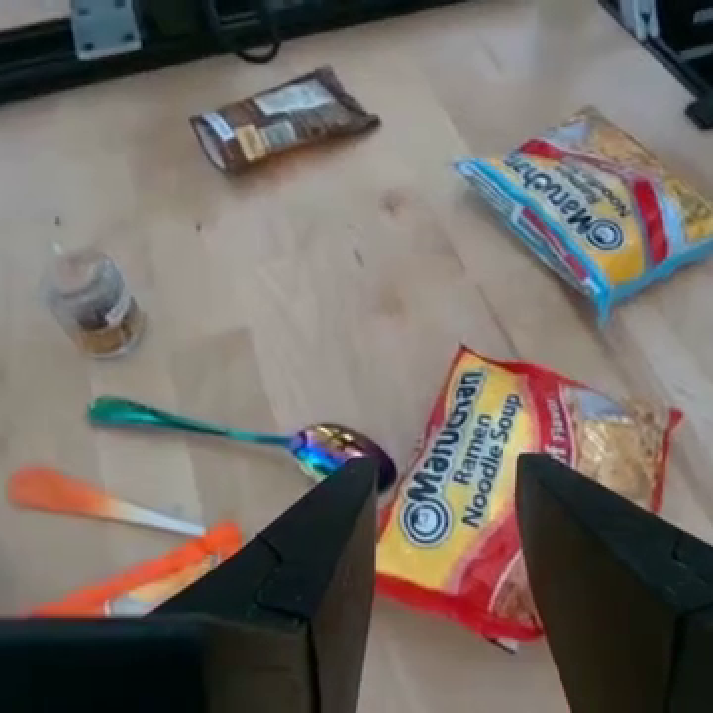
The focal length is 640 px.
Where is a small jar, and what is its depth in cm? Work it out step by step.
Pixel: (92, 304)
Opposite edges: (56, 251), (128, 348)
Apparent size = √((128 - 56)² + (348 - 251)²) = 121 px
True size ≈ 6.4 cm
Distance = focal length × true size / apparent size = 640 × 6.4 / 121 = 33.9 cm
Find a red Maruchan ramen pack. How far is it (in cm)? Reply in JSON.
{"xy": [515, 408], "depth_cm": 30.2}
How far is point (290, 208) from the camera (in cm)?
43.4
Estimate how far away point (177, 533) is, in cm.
31.5
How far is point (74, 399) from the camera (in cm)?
35.9
